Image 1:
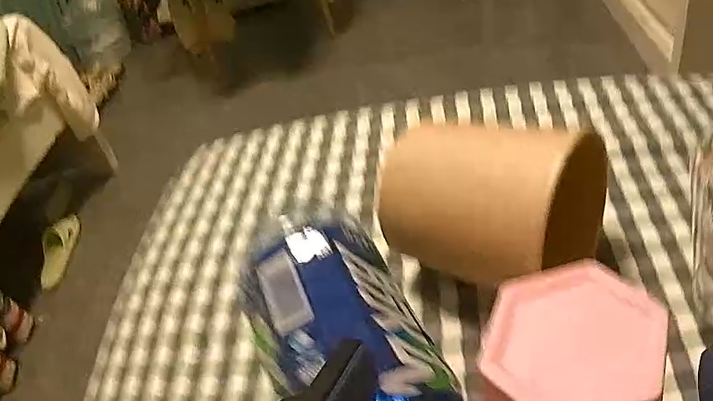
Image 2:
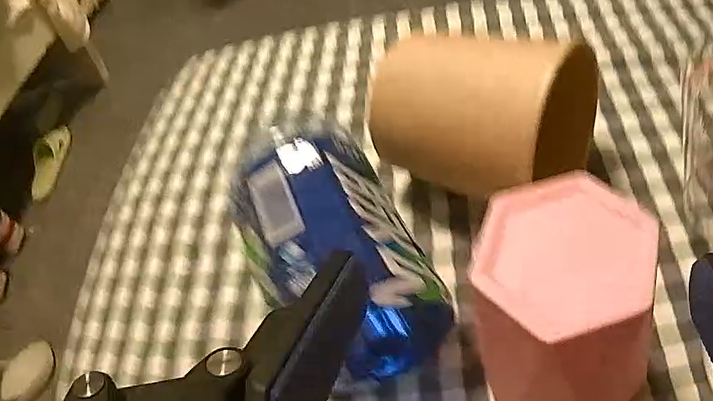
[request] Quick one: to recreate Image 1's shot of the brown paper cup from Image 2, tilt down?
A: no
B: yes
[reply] A
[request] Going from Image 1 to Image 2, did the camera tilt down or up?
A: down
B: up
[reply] A
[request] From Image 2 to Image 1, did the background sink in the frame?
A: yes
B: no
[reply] A
